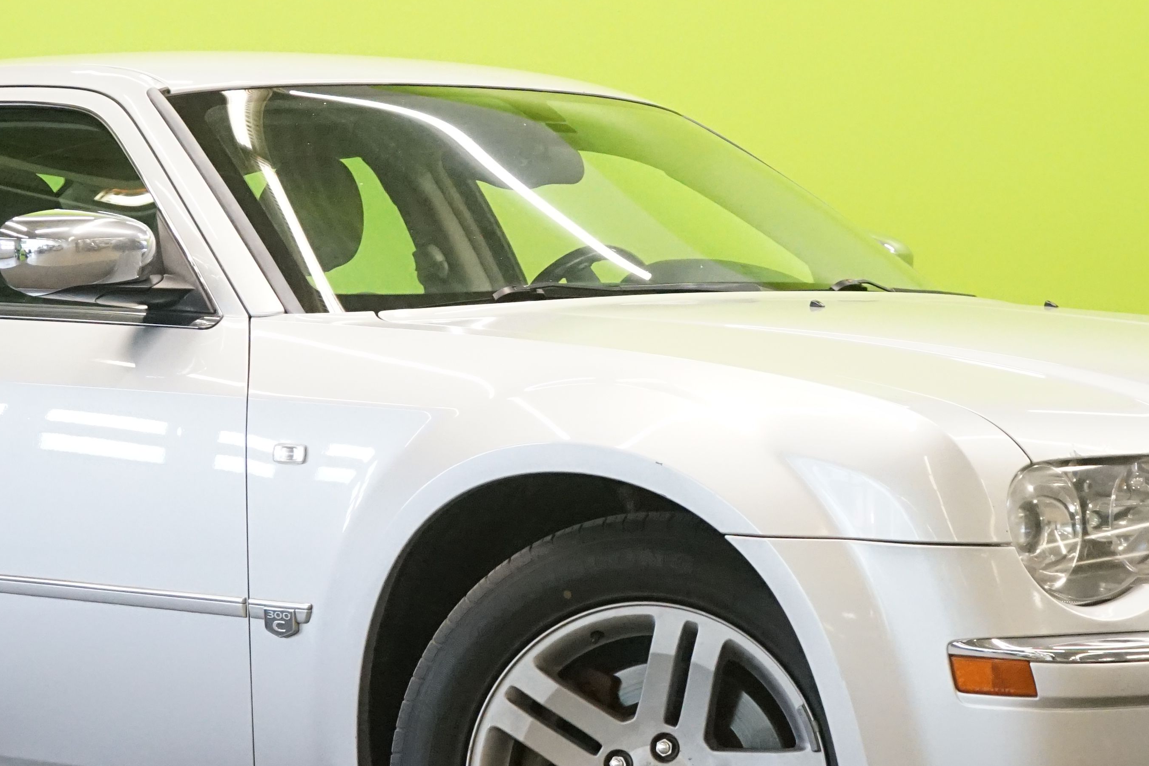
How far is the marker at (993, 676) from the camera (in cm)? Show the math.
Edges: (951, 673), (1034, 679)
Real size across the view ≈ 9.9 cm
Size in pixels = √((1034 - 951)² + (679 - 673)²) = 83 px
Focal length ≈ 3550 px
Distance = focal length × real size / size in pixels = 3550 × 9.9 / 83 = 423.4 cm
